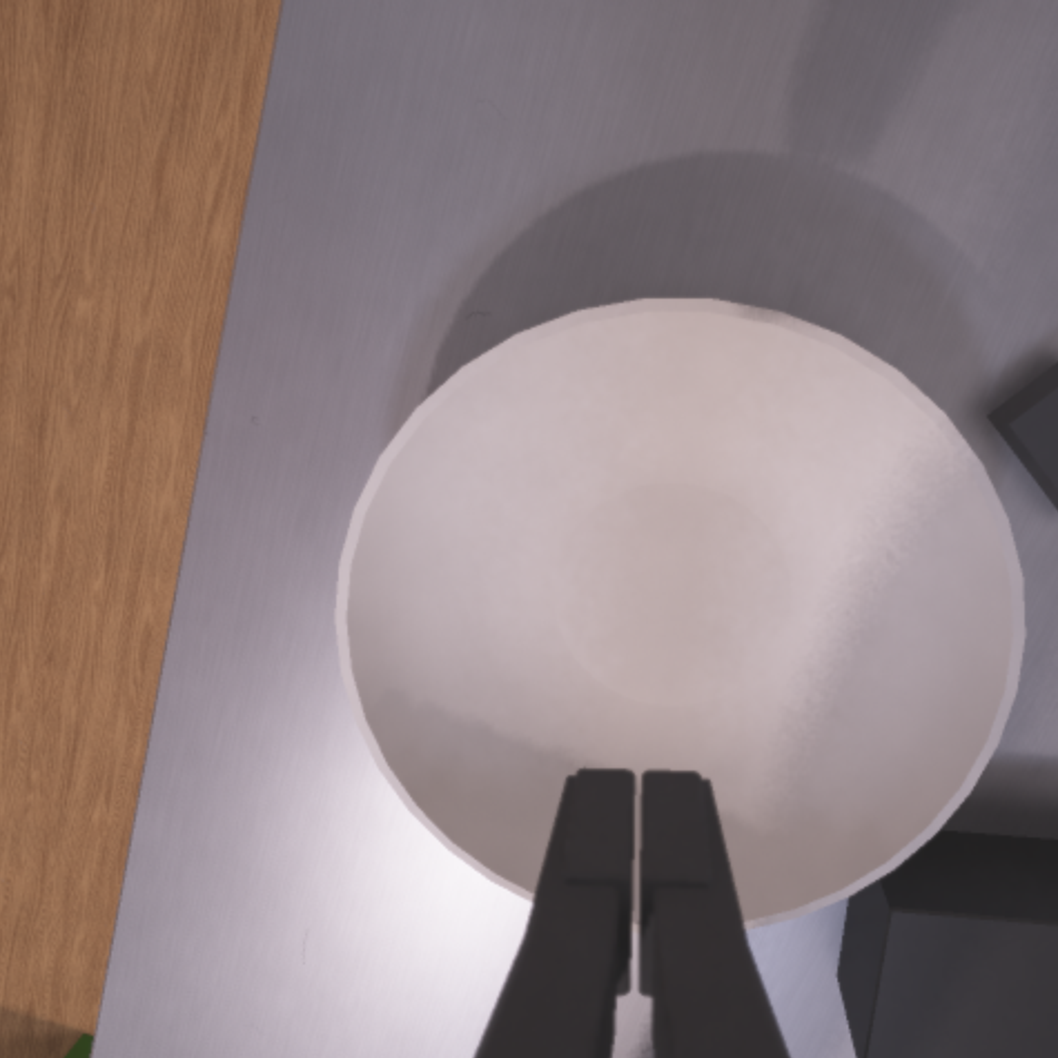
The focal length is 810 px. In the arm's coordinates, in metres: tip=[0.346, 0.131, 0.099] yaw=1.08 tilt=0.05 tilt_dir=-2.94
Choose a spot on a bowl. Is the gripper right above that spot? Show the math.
Bowl: pixel (684, 595)
Spot straight below the gripper: (657, 551)
Offset right in the image ~ 0.008 m
Offset up in the image ~ -0.014 m
Image right, in the arm's axes = (cos(yaw), sin(yaw)) = (cos(1.08), sin(1.08)) = (0.471, 0.882)
Image up, in the arm's axes = (-sin(yaw), cos(yaw)) = (-0.882, 0.471)
Move = offset right * image right + offset up * image up = 0.008 * (0.471, 0.882) + (-0.014) * (-0.882, 0.471) = (0.016, 0.000) m
Target = tip + move = (0.346, 0.131) + (0.016, 0.000) = (0.362, 0.131) m
Length of the move = sqrt(0.016**2 + 0.000**2) = 0.016 m
Lined up (within 0.02 m)? 0.016 < 0.02, so yes
